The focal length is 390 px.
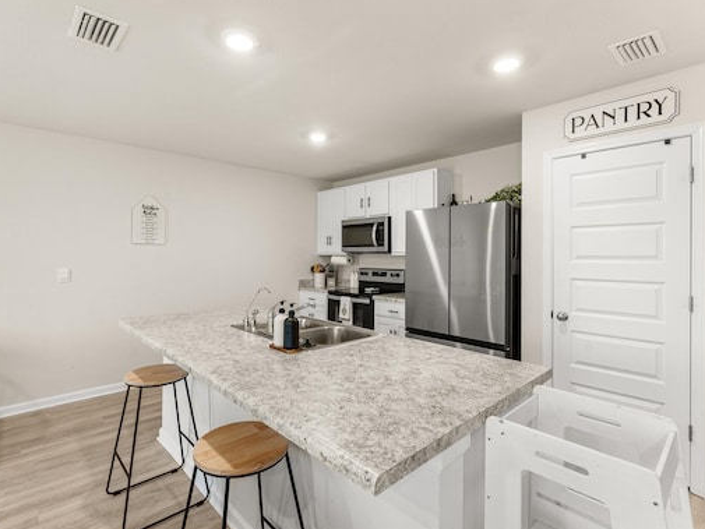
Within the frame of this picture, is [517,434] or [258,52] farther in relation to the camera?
[258,52]

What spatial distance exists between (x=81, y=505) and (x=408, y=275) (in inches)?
106

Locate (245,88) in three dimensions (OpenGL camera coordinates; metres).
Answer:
(-0.69, 1.12, -2.43)

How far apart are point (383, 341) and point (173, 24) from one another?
1.82m

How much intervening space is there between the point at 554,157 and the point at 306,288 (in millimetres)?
3314

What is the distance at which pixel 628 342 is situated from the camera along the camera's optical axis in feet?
7.92

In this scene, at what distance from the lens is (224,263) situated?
4.37 meters

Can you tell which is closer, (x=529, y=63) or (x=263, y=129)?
(x=529, y=63)

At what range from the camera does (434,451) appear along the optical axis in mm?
967

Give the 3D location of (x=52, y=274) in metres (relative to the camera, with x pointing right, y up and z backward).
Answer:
(-2.62, -0.08, -3.30)

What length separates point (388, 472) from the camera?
831 mm

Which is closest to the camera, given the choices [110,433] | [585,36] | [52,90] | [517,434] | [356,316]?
[517,434]

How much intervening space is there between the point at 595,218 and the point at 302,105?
2.08m

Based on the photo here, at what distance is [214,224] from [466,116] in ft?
9.32

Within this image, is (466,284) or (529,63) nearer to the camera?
(529,63)

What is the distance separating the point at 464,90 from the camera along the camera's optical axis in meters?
2.47

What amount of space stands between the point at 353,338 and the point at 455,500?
119cm

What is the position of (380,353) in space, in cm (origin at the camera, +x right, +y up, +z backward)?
(13, -41, -179)

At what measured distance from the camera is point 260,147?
373 cm

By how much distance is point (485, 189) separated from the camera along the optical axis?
3804 millimetres

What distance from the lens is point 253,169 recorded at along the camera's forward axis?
15.0ft

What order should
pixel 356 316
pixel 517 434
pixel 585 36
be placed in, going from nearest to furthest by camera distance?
pixel 517 434 → pixel 585 36 → pixel 356 316

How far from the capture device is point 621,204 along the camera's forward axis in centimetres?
240
